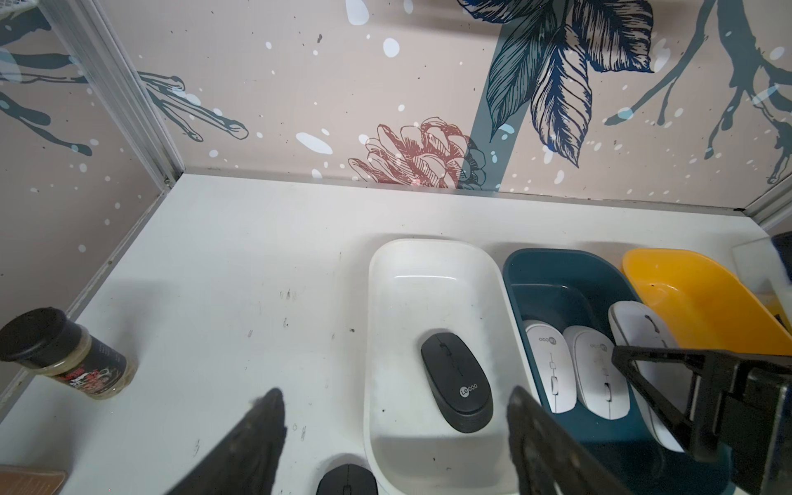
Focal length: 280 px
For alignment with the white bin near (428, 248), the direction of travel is right.
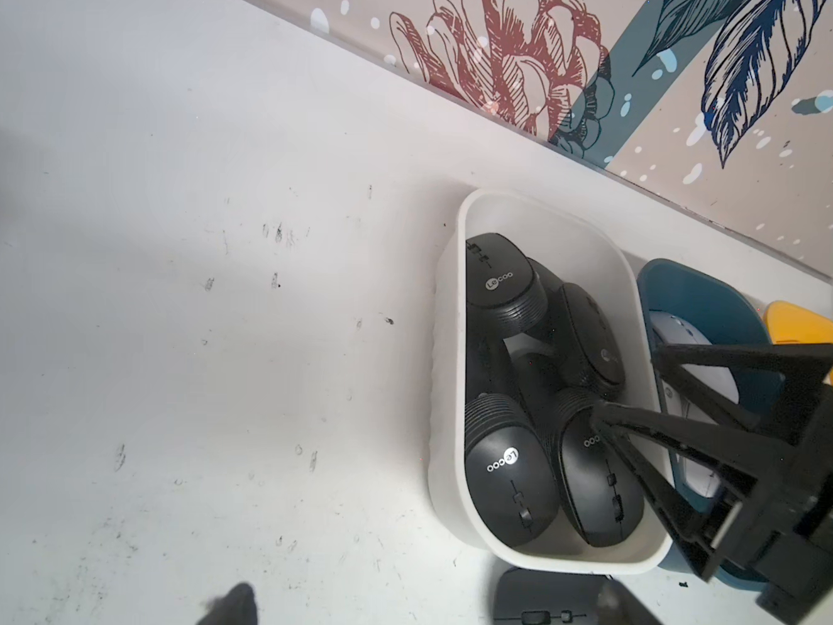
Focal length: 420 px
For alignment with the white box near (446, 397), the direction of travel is right.
